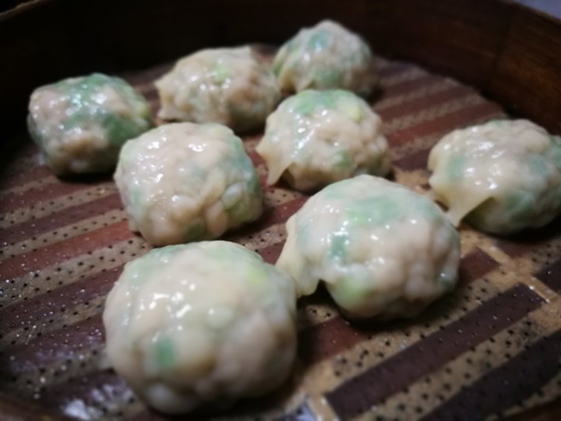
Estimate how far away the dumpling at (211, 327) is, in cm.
10.6
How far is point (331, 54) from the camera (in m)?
0.206
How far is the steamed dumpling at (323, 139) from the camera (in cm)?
16.6
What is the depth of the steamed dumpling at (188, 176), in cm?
14.4
